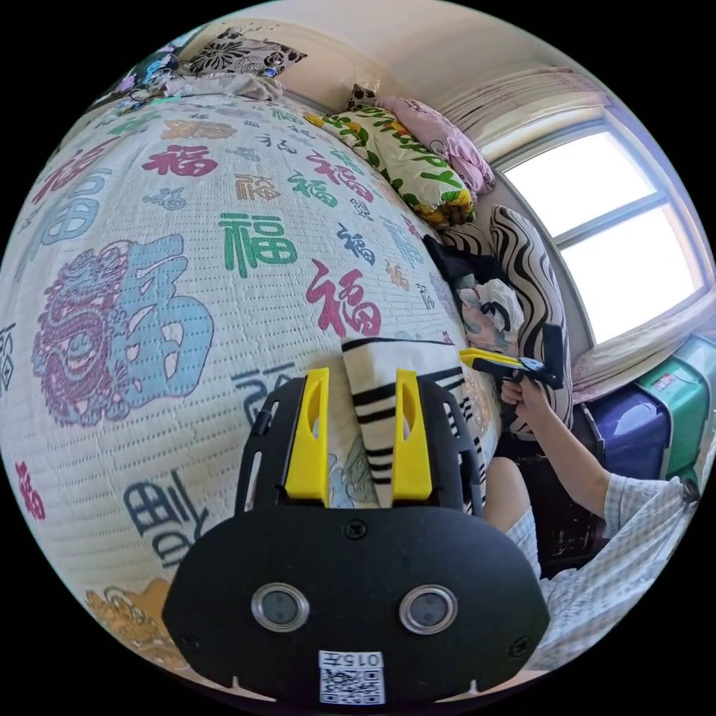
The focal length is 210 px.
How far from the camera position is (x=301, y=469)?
67mm

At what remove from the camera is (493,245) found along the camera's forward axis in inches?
31.43

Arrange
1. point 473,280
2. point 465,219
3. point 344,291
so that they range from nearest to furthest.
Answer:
point 344,291, point 473,280, point 465,219

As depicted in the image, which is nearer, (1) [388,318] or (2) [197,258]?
(2) [197,258]

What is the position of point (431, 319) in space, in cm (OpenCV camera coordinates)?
(15.9, -10.4, 44.7)

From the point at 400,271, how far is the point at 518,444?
0.715 metres

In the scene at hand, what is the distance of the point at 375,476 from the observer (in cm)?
21.3

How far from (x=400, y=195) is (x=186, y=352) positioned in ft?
3.361

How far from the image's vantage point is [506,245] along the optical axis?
691mm

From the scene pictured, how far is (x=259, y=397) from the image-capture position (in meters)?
0.171

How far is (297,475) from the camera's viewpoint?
0.065m

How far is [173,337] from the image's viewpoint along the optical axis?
131mm

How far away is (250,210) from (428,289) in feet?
1.404

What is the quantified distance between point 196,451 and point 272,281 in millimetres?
184

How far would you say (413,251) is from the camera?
0.530 meters

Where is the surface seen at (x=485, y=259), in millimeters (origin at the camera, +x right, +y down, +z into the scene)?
(512, -432, 702)

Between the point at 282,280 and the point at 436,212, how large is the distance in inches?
39.24

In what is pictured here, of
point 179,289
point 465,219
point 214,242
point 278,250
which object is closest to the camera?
point 179,289

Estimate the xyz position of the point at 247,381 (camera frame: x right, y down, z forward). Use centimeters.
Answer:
(-9.8, 1.3, 16.8)

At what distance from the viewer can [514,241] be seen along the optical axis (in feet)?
2.157

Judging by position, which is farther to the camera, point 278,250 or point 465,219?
point 465,219

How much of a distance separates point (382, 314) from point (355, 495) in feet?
0.832

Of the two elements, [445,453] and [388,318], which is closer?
[445,453]
